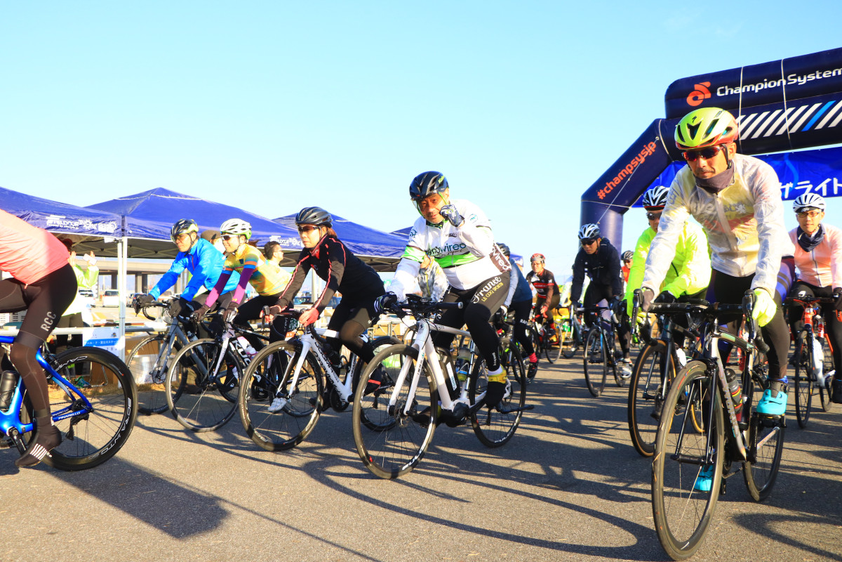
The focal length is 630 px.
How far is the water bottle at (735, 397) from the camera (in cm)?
325.6
